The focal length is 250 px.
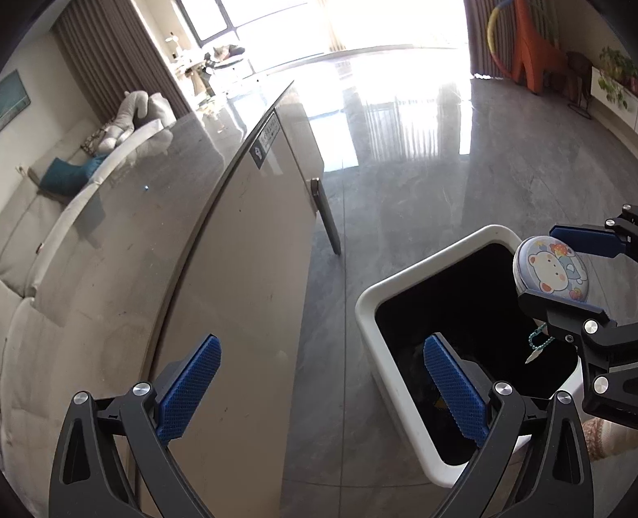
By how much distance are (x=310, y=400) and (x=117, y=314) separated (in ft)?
1.353

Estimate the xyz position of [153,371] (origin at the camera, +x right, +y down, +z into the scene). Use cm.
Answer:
(-9.8, 6.5, 11.5)

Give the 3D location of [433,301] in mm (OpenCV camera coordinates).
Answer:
(120, 43, 241)

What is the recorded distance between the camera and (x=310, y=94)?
1.633m

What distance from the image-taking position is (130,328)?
0.420 ft

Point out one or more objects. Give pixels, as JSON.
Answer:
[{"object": "case", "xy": [552, 273]}, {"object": "bench", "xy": [221, 223]}]

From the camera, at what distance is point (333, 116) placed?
1.224 m

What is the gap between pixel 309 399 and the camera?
0.447 m

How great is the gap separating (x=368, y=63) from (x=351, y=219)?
2.375m

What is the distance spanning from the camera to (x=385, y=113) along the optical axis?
109.9 cm

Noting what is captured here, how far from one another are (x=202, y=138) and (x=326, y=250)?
16.62 inches

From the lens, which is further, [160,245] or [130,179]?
[130,179]

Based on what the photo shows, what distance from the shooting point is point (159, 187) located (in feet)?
0.836

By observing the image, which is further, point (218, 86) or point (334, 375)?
point (218, 86)

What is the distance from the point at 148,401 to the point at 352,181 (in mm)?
821

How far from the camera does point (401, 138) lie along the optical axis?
0.907 meters

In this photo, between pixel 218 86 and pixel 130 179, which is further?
pixel 218 86

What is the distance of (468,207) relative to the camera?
605mm
